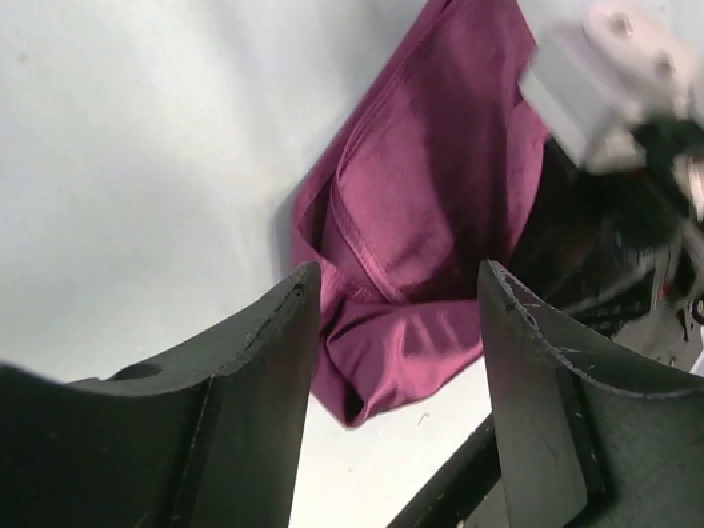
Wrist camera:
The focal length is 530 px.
The horizontal offset in the image from the tool tip to the napkin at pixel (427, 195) is 19 mm right.
The napkin lies ahead of the gripper tips, along the gripper axis, by 85 mm.
